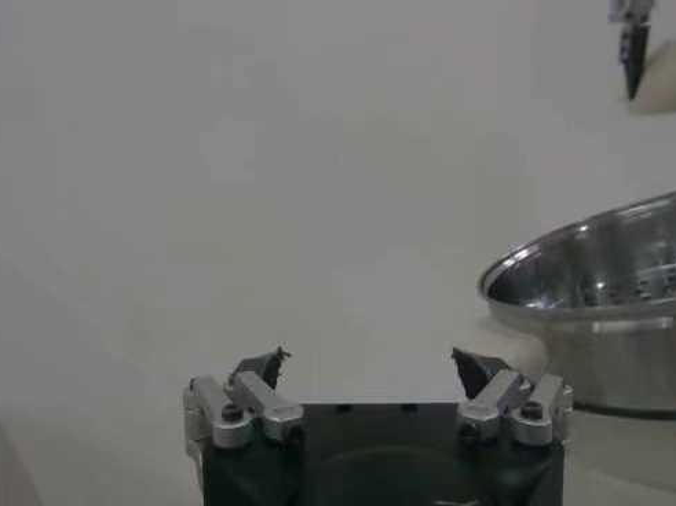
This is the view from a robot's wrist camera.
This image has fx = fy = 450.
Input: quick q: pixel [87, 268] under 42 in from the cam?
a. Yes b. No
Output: a. Yes
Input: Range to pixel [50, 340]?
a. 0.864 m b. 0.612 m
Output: b. 0.612 m
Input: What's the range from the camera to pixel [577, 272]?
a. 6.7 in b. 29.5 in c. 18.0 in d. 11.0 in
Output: c. 18.0 in
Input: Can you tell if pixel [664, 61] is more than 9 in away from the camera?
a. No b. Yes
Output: b. Yes
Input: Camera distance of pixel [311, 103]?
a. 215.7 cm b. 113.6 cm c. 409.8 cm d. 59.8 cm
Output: d. 59.8 cm
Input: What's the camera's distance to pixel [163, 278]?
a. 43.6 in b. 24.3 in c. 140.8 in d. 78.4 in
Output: b. 24.3 in
